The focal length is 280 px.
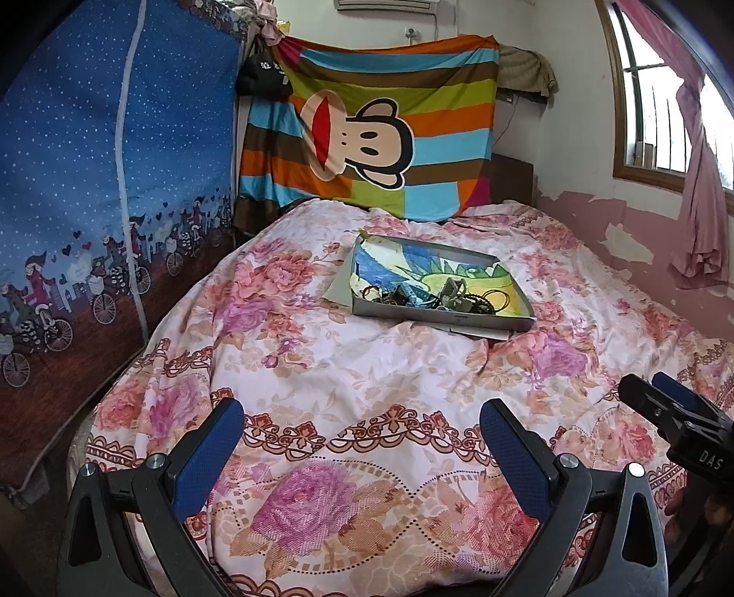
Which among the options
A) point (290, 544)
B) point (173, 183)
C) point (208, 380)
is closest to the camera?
point (290, 544)

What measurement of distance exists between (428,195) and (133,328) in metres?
1.483

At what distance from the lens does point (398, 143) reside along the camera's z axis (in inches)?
60.48

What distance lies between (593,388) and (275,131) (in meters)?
1.744

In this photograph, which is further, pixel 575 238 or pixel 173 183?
pixel 575 238

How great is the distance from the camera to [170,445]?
18.2 centimetres

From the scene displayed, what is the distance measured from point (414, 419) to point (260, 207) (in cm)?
146.5

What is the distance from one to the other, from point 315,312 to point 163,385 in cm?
25.4

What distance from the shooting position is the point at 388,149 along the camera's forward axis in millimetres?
1534

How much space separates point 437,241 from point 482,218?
2.398ft

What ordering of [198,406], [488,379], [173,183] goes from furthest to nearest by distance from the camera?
1. [173,183]
2. [488,379]
3. [198,406]

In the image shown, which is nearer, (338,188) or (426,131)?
(338,188)

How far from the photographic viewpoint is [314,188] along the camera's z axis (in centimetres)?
139.1

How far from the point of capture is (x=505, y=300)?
0.552 metres

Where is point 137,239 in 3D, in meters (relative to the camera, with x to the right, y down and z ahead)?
(-0.726, -0.205, 0.668)

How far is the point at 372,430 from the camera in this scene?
23.5 cm

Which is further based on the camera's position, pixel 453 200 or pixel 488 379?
pixel 453 200

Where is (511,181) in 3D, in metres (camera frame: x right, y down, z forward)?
(1.032, -0.858, 1.723)

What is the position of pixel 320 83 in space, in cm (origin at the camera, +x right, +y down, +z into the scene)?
(-27.4, -133.3, 135.5)

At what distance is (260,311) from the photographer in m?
0.428

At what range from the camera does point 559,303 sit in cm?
52.5

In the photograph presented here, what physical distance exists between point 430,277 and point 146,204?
89.3 cm

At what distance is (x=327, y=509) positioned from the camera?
163 mm
